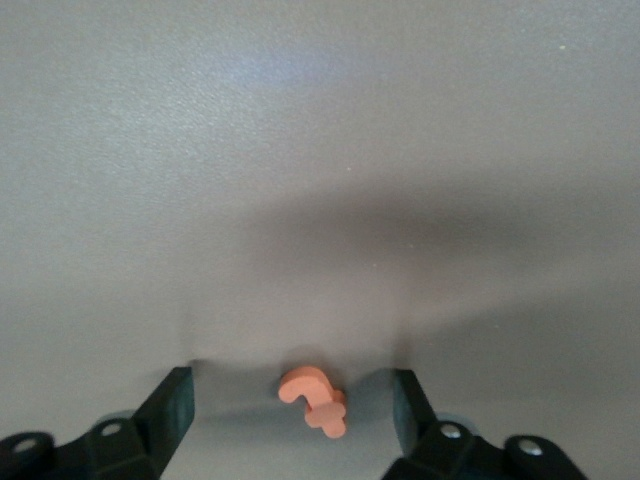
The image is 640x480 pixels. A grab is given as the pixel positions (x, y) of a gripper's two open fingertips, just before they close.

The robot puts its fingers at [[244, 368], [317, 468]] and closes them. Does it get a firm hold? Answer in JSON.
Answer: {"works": false, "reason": "slips"}

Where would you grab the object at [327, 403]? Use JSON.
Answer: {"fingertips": [[284, 427], [356, 365]]}

